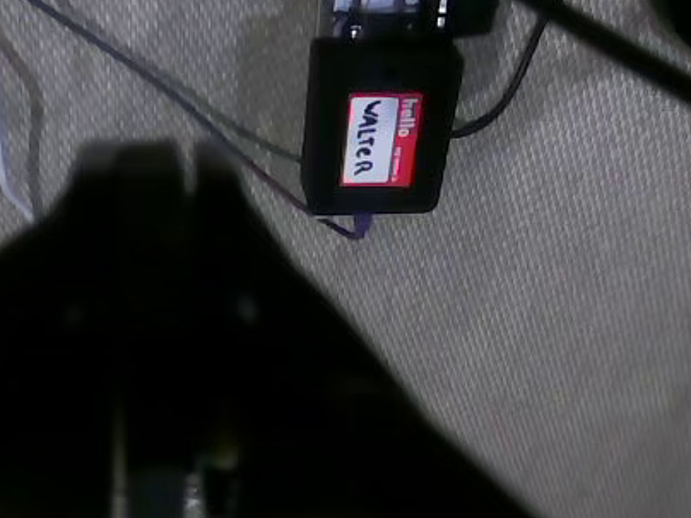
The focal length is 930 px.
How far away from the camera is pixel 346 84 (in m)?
0.632

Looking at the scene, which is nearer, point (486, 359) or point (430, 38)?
point (430, 38)

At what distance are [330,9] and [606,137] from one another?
257 millimetres

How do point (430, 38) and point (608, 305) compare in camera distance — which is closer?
point (430, 38)

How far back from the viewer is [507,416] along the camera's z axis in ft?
2.995

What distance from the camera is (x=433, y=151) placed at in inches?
26.32

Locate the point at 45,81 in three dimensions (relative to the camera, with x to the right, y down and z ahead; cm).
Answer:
(-21.4, -12.8, 63.8)

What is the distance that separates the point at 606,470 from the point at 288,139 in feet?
1.620

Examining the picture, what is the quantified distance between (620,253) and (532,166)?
119 mm

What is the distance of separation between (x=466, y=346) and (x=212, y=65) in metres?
0.353

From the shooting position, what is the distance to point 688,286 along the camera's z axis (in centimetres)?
85.2

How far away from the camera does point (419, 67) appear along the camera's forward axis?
63.2 centimetres

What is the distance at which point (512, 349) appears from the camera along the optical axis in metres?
0.866

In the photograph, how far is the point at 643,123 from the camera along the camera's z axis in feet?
2.495

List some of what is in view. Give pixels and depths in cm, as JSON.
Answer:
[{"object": "red-and-white name label", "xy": [378, 137], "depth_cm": 65.7}]

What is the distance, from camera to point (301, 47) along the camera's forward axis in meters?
0.655

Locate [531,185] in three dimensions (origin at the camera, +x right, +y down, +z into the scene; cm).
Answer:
(13.9, -5.8, 77.4)
